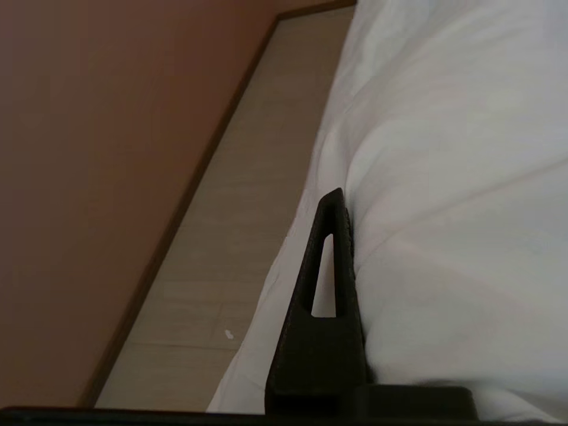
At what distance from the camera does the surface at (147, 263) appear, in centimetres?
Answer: Approx. 117.4 cm.
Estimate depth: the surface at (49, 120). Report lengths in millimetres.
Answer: Approx. 935 mm.
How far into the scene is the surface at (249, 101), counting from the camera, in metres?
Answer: Approx. 1.743 m.
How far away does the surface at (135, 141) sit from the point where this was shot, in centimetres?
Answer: Approx. 117.2 cm.
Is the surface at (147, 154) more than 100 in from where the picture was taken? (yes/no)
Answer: No.
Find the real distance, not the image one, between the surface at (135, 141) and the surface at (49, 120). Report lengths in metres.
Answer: Approx. 0.261 m.
